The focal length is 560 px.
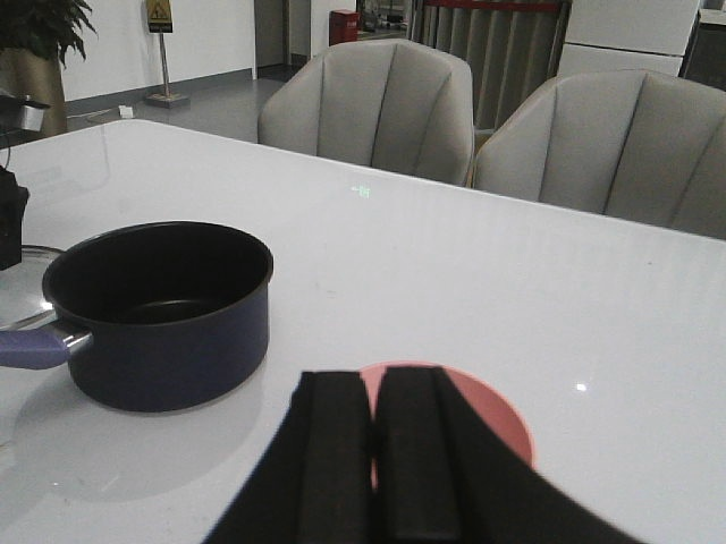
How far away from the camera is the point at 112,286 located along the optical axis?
50.2cm

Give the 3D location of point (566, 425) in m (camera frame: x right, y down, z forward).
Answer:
(0.162, 0.130, 0.440)

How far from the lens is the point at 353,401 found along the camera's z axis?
0.327 feet

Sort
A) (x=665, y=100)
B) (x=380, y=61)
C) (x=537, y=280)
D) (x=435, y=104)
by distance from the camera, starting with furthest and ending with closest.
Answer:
1. (x=380, y=61)
2. (x=435, y=104)
3. (x=665, y=100)
4. (x=537, y=280)

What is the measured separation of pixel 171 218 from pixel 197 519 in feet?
1.550

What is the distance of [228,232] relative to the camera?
0.524 metres

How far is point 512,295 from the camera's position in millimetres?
613

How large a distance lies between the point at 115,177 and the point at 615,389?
0.741 m

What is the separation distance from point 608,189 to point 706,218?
18.5 centimetres

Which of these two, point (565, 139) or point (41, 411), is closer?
point (41, 411)

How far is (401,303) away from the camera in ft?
1.910

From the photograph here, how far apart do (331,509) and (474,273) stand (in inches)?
23.28

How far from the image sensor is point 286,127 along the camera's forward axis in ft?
4.077

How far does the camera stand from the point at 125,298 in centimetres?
51.8

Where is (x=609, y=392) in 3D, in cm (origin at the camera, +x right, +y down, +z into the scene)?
(21.2, 11.3, 47.8)

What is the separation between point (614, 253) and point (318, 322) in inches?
16.22

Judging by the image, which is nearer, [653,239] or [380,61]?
[653,239]

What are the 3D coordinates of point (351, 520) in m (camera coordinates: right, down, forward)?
(-0.001, 0.034, 0.073)

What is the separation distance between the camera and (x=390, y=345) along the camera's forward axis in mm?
517

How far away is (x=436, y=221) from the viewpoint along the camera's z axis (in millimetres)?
779

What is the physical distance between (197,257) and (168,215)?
238 mm

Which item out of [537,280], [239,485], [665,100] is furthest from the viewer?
[665,100]

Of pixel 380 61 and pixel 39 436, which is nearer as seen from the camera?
pixel 39 436
